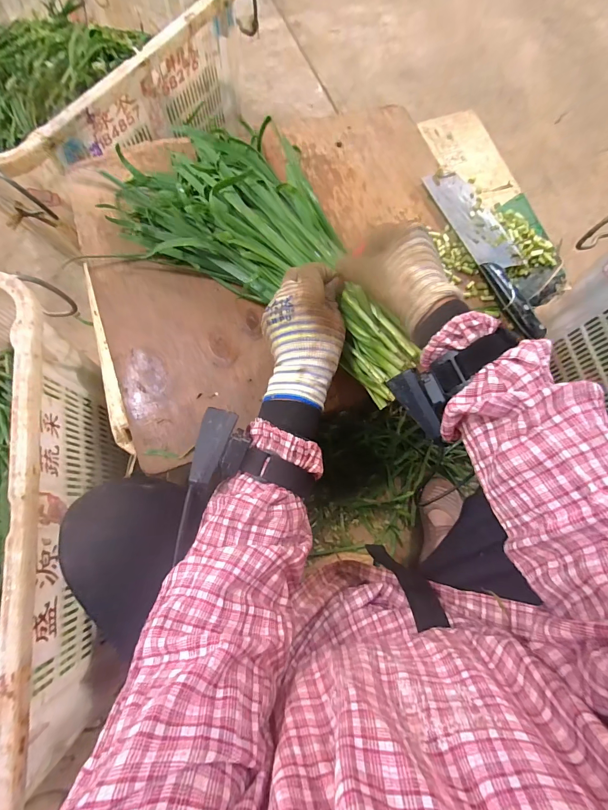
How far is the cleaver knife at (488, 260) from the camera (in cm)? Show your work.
Edges: (445, 174), (544, 336)
Actual size across the view: about 25.5 cm
Size in the image = sqrt((544 - 445)^2 + (336 - 174)^2) = 190 px
Focal length: about 350 px
Depth = focal length * actual size / size in the image = 350 * 25.5 / 190 = 47.0 cm
